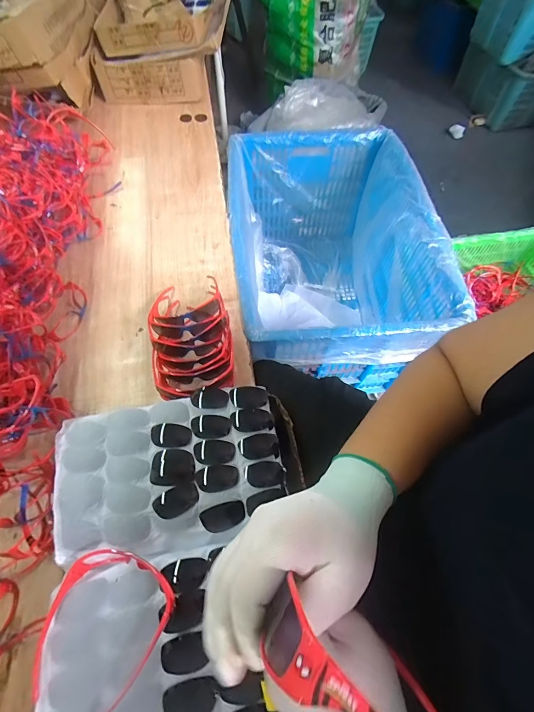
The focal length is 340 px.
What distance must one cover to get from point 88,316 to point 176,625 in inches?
21.41

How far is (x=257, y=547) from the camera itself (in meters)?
0.22

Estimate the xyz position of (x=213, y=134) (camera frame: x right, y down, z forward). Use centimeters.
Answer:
(-15.5, -64.4, 98.0)

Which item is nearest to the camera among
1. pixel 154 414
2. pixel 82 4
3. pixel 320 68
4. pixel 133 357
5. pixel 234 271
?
pixel 154 414

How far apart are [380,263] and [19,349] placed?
3.037ft

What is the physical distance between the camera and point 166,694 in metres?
0.35

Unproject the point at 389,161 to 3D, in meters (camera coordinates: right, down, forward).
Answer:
(0.353, -0.559, 0.962)

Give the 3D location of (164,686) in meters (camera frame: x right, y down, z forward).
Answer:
(-0.105, 0.340, 0.351)

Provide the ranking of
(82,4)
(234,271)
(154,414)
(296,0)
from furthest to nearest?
(296,0) → (82,4) → (234,271) → (154,414)

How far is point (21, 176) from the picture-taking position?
2.122ft

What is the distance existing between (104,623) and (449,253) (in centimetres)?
90.8

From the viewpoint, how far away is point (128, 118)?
37.63 inches

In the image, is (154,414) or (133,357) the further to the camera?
(133,357)

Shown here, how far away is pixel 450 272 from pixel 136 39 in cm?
103.4

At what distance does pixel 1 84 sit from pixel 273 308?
0.85 m

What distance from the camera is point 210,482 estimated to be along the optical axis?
1.540 feet

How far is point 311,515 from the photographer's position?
0.23 meters

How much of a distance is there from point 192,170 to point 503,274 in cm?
136.5

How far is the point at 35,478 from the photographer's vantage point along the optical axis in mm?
524

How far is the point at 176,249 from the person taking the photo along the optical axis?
29.94 inches

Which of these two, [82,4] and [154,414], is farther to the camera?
[82,4]

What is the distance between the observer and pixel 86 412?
1.943 ft
